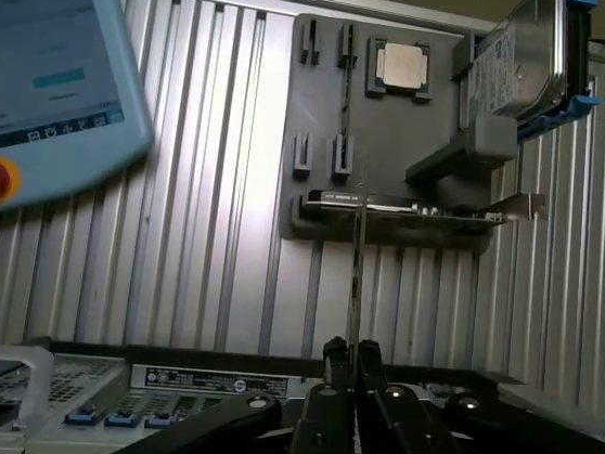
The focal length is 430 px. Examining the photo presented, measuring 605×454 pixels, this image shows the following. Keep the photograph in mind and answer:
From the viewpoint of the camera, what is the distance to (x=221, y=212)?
1.277ft

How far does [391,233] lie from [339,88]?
0.146 meters

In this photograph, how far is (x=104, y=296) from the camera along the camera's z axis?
368mm

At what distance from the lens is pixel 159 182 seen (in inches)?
15.18

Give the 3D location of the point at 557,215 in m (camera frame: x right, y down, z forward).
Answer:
(0.265, -0.012, 0.431)

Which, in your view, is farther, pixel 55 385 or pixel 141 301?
pixel 141 301

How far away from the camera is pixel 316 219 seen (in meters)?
0.355

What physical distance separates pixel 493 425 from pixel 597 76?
0.504 meters

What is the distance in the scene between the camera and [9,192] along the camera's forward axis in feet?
1.106

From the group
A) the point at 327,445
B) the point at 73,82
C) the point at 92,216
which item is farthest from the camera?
the point at 92,216

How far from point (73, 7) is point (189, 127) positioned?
0.129 metres

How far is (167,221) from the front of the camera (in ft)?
1.255

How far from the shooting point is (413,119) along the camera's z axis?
0.411 metres

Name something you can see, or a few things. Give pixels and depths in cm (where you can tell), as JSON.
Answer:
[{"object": "metal bracket", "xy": [517, 205], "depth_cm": 30.2}, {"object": "square silver processor", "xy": [401, 66], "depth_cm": 40.1}, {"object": "ram", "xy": [355, 279]}, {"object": "hard drive", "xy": [517, 52], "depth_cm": 31.8}, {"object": "holder", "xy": [319, 122], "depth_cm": 40.0}, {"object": "teach pendant", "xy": [48, 68], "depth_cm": 35.2}]

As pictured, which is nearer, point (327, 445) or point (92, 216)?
point (327, 445)

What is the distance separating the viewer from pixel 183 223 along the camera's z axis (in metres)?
0.384

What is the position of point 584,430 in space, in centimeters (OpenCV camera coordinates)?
(17.3, 12.5, 25.0)

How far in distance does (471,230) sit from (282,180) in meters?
0.174
